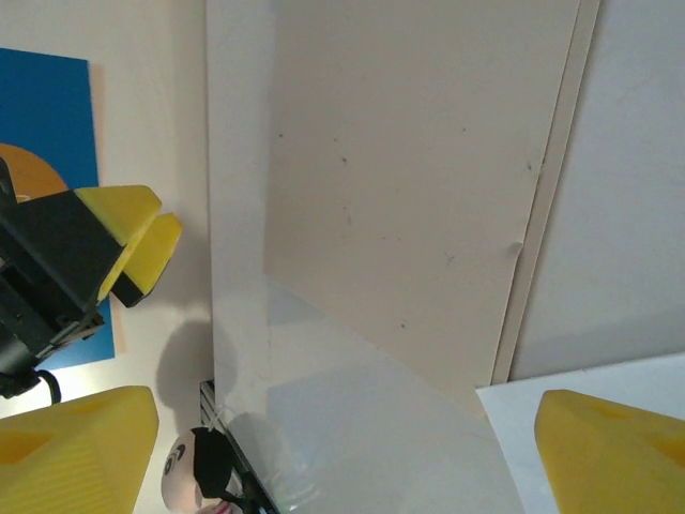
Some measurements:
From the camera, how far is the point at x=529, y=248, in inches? That's 7.2 in.
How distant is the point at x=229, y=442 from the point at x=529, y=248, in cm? Around 54.7 cm.
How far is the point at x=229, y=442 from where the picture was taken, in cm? Its depth is about 59.5 cm.
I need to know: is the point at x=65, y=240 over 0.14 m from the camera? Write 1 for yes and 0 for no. 1
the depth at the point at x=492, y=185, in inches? 7.7 in, roughly.
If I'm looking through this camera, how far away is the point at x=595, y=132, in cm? About 15.6 cm from the camera.
